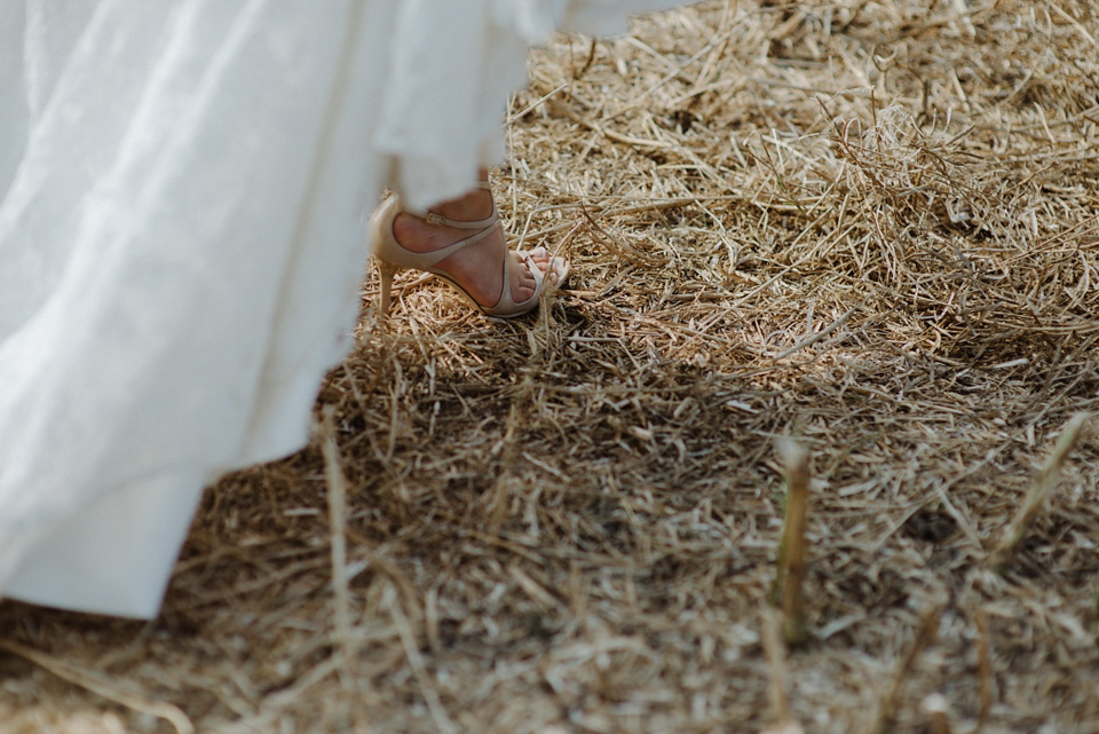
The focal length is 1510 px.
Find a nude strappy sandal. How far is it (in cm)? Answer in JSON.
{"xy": [429, 259], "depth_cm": 159.7}
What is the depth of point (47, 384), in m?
1.229
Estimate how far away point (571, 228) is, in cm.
182.6
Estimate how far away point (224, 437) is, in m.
1.245
